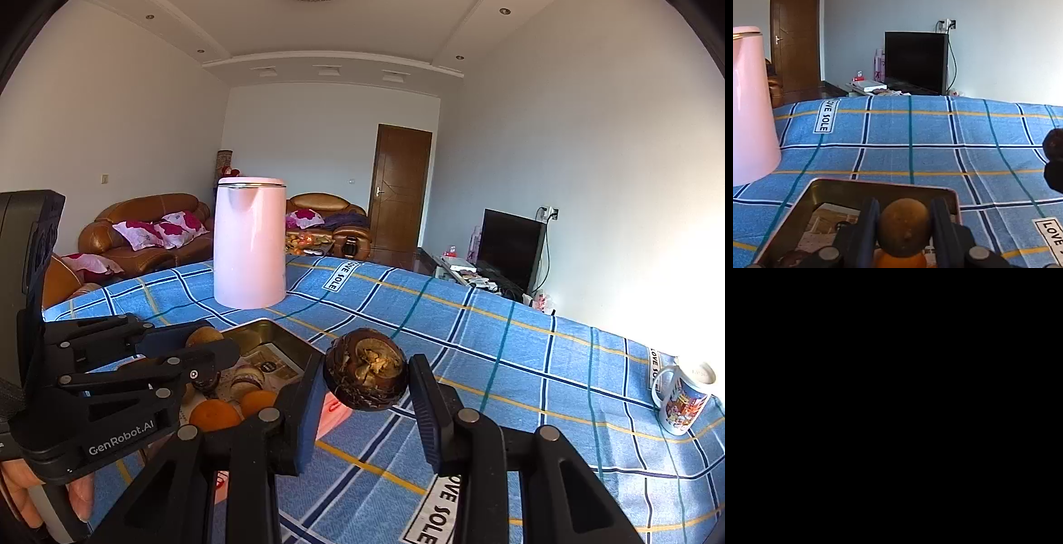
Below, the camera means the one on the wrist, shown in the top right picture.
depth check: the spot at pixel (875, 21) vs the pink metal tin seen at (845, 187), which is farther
The spot at pixel (875, 21).
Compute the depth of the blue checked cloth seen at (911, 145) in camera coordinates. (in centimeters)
It's 42.1 cm away.
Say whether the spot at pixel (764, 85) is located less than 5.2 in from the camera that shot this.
no
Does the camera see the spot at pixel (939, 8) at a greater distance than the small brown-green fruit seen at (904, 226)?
yes
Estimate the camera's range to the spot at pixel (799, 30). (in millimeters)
Estimated at 3837 mm.
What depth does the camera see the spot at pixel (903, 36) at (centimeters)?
About 193.4 cm from the camera.
